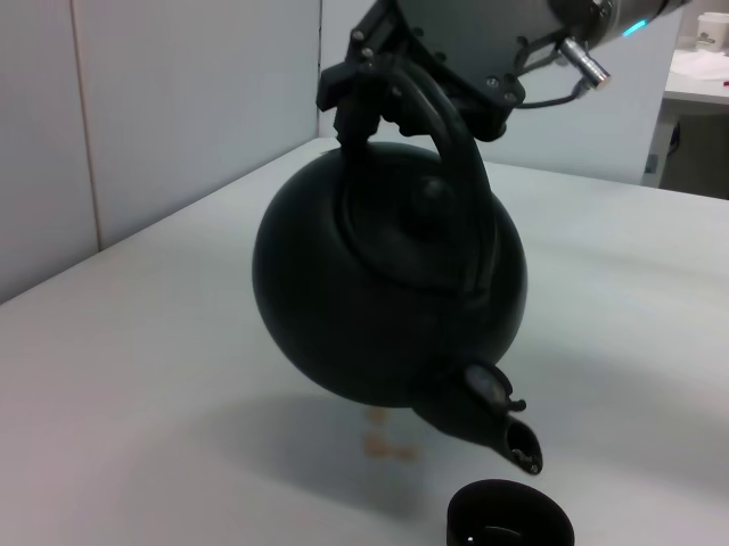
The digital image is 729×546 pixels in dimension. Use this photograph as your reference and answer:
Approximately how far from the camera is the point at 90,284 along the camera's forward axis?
51.1cm

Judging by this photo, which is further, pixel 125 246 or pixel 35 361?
pixel 125 246

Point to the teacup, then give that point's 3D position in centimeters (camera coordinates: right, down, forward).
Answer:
(509, 527), at (6.7, 11.1, 30.8)

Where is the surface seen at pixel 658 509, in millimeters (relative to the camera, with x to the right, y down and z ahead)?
(146, 113, 338)

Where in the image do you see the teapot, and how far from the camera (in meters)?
(376,296), 0.269 meters

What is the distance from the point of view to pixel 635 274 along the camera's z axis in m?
0.572

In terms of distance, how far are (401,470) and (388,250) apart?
0.446ft

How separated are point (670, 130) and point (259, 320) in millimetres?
1509

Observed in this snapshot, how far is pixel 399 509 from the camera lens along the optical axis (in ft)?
1.079

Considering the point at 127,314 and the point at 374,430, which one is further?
the point at 127,314

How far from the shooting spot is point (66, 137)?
0.509m

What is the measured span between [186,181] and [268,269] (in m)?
0.395

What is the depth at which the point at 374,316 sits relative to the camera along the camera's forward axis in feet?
0.884

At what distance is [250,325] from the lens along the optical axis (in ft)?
1.544

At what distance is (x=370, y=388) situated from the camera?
0.282 meters

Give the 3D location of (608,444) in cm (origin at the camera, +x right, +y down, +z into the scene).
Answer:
(13.7, 9.2, 37.9)

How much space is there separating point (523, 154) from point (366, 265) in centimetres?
60.6

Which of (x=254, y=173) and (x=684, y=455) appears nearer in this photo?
(x=684, y=455)

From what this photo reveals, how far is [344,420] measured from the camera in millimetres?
385
